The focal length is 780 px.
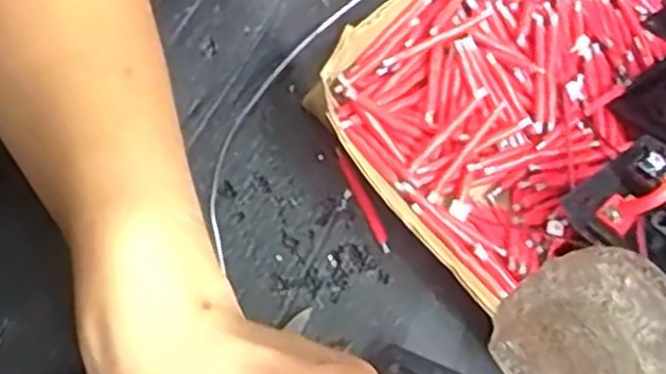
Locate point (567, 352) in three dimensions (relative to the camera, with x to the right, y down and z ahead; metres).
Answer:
(0.083, 0.059, 0.283)

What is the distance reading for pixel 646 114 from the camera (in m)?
0.37

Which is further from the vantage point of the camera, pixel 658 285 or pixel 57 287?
pixel 57 287

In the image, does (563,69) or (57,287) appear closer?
(57,287)

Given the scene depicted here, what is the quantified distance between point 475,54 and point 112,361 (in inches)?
9.21

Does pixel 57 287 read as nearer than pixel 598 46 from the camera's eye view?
Yes

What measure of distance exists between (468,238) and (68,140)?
0.18m

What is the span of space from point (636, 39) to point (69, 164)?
296 millimetres

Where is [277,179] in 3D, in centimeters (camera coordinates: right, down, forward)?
(-2.7, -0.4, 38.1)

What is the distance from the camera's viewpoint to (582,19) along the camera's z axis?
40.3cm

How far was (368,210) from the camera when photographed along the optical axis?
37.8 centimetres

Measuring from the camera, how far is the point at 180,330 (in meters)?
0.25

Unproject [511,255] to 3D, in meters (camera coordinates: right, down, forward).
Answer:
(0.082, 0.031, 0.363)

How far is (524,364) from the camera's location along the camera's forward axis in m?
0.30

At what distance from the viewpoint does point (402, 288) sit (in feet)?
1.20

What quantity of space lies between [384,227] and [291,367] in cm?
13.2

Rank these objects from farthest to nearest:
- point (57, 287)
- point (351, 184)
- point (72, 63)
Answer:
point (351, 184) > point (57, 287) > point (72, 63)

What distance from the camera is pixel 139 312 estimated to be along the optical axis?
0.25 meters

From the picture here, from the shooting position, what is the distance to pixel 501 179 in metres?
0.39

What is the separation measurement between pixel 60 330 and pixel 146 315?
4.39 inches

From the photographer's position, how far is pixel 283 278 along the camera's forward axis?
0.36 m

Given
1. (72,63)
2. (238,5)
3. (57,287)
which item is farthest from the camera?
(238,5)

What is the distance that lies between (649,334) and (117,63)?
0.666ft
